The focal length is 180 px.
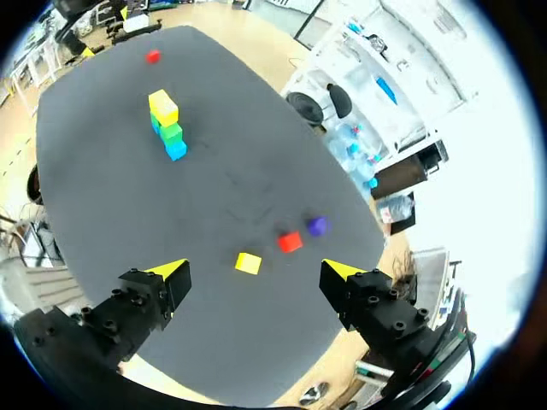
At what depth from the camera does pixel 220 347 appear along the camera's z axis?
246mm

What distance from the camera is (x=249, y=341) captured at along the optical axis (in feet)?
0.88

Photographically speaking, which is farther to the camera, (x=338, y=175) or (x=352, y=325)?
(x=338, y=175)

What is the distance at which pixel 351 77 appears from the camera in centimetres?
119.9

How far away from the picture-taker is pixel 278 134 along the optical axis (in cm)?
42.2

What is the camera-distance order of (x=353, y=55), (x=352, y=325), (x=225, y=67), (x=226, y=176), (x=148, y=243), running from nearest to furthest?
(x=352, y=325) → (x=148, y=243) → (x=226, y=176) → (x=225, y=67) → (x=353, y=55)

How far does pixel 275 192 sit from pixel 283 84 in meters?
1.79

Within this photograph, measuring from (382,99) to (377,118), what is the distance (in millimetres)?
199

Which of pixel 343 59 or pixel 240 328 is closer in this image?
pixel 240 328

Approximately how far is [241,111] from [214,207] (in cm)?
24.6

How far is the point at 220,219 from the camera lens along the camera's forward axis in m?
0.32

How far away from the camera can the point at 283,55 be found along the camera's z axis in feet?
6.23

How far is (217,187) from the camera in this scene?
33.0 cm

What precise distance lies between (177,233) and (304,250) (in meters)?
0.25

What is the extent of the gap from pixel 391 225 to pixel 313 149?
71.65 inches

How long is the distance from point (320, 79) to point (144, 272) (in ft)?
5.62

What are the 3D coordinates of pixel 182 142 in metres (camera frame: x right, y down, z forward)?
(-0.144, -0.103, 0.294)

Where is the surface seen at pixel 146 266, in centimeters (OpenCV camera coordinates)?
(-19.4, 11.4, 24.3)

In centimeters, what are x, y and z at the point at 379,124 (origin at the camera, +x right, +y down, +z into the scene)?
(93.2, -59.3, 112.1)

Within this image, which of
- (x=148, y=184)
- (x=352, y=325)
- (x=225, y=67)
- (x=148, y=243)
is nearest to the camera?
(x=352, y=325)

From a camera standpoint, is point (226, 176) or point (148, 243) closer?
point (148, 243)

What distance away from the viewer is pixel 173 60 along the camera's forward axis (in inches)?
14.62

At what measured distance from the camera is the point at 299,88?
1.43 m
